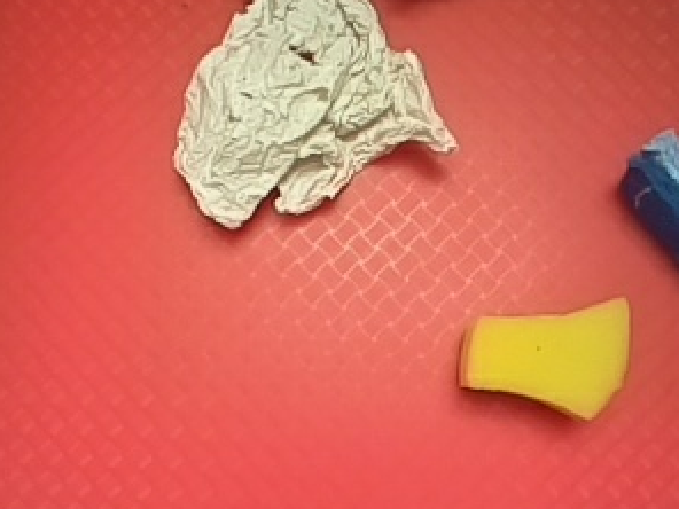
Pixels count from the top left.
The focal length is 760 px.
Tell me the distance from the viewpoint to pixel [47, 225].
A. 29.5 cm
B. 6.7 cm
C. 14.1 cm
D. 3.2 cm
A. 29.5 cm

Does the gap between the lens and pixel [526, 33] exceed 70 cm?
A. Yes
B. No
B. No

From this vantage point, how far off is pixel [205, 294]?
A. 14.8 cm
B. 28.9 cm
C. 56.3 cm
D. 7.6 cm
B. 28.9 cm

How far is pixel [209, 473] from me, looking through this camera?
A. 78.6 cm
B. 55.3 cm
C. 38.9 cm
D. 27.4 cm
D. 27.4 cm

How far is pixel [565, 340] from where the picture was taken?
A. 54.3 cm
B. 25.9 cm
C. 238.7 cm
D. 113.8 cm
B. 25.9 cm

